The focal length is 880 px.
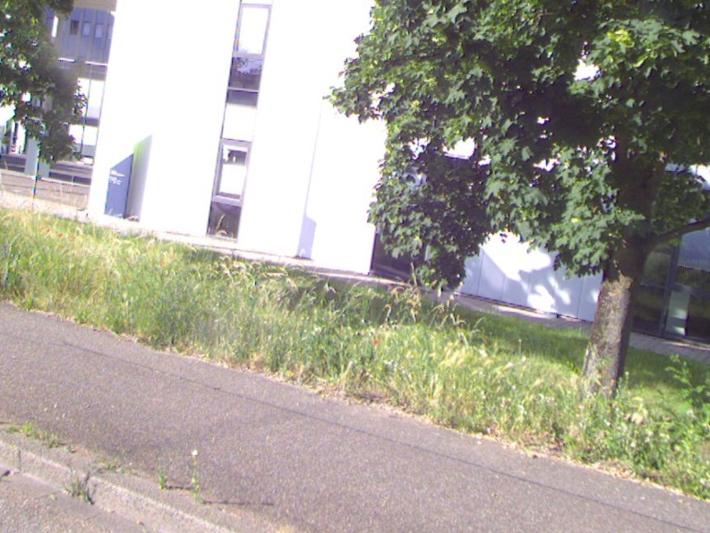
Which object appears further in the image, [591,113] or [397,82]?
[397,82]

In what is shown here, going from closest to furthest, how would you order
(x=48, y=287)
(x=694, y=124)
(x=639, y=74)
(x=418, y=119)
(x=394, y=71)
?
(x=639, y=74) < (x=694, y=124) < (x=48, y=287) < (x=394, y=71) < (x=418, y=119)

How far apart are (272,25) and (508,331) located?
12.1 meters

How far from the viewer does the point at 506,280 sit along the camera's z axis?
21702mm

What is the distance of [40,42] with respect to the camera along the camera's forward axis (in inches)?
671

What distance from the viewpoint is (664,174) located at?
905 centimetres

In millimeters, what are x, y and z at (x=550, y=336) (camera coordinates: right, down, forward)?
(3607, 1216, 16979)

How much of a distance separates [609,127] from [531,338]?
9126 mm

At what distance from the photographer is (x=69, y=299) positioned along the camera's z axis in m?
8.24

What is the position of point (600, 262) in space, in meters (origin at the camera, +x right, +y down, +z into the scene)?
(2.28, -0.06, 8.51)

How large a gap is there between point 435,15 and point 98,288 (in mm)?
4377

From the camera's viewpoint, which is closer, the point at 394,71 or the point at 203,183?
the point at 394,71

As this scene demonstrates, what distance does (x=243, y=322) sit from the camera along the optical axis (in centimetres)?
716

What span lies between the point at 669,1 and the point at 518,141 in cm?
194

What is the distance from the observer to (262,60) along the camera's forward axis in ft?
81.3

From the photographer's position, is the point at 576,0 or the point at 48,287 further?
the point at 48,287

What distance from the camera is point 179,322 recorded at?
24.4ft

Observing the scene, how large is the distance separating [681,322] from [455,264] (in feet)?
41.2

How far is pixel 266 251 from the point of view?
81.3 feet

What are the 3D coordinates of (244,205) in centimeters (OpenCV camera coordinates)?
(-317, -168, 2503)

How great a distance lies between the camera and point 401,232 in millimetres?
10003

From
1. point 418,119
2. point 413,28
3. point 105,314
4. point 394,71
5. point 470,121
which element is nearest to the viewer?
point 413,28

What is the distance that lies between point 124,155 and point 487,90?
70.9 ft
